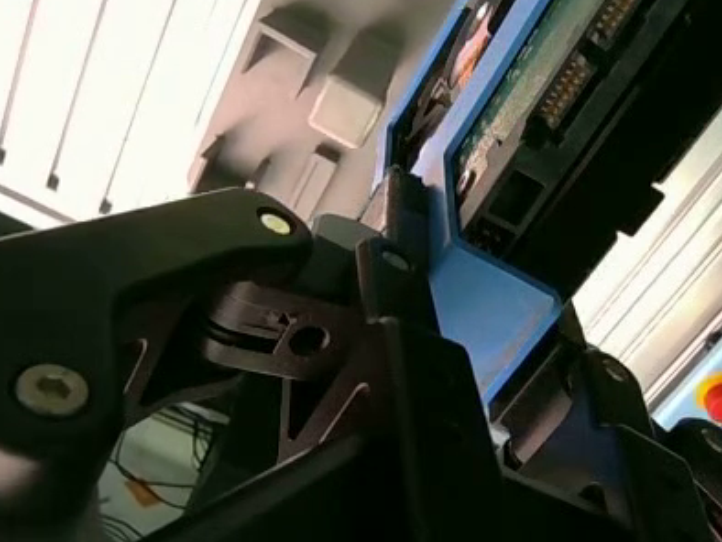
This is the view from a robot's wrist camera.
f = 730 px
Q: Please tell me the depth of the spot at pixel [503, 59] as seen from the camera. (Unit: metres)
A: Approximately 0.154m.
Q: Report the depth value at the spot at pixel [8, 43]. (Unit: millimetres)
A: Approximately 496mm.
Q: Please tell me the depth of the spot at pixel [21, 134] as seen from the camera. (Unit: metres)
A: Approximately 0.526m.
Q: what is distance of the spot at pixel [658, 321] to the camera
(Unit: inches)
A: Approximately 20.9in.
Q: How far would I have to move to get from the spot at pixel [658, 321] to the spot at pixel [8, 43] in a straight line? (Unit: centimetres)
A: Approximately 49.3cm.
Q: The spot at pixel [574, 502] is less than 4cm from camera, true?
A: No.
